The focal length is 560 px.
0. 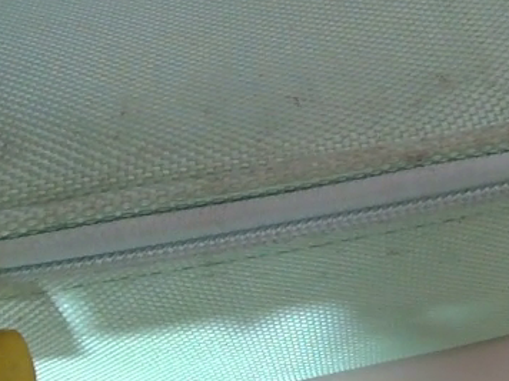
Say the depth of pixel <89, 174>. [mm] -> 99
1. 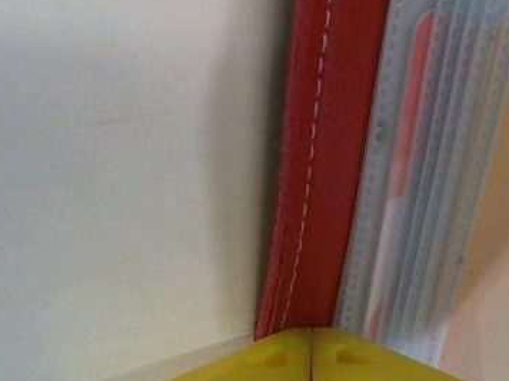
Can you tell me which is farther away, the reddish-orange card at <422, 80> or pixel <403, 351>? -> pixel <403, 351>
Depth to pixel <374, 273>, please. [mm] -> 83
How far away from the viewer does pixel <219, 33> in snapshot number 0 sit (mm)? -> 119
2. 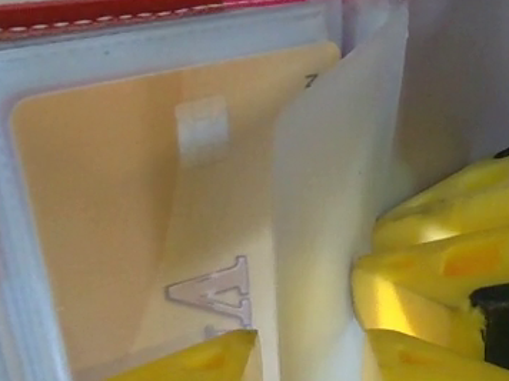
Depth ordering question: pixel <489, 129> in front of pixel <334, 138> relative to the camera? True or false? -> False.
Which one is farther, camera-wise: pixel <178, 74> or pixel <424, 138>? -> pixel <424, 138>
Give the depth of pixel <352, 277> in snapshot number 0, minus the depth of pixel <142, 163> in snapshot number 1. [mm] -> 44
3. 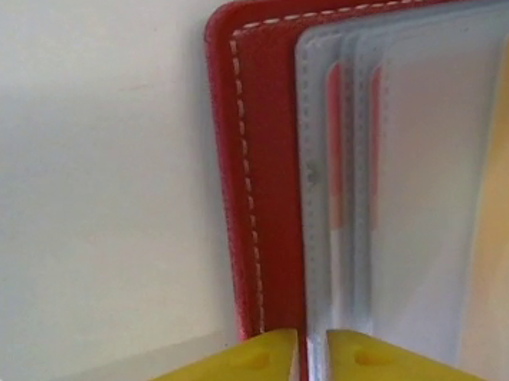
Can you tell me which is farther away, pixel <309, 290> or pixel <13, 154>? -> pixel <309, 290>
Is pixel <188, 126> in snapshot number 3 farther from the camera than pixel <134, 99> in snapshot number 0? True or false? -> False.
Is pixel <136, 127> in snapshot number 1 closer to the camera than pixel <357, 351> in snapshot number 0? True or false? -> True.
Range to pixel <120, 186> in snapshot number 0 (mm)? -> 97
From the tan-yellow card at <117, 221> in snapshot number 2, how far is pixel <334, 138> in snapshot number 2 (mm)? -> 45
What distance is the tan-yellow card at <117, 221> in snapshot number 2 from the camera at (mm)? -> 93
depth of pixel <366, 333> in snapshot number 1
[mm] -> 87
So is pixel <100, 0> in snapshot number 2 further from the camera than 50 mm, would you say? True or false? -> True.
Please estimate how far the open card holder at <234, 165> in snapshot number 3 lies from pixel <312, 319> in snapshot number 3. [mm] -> 34
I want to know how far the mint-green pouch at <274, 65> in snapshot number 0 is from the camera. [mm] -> 110
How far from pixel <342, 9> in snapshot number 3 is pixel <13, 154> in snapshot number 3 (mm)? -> 50
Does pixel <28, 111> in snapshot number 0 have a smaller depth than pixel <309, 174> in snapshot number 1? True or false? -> False.
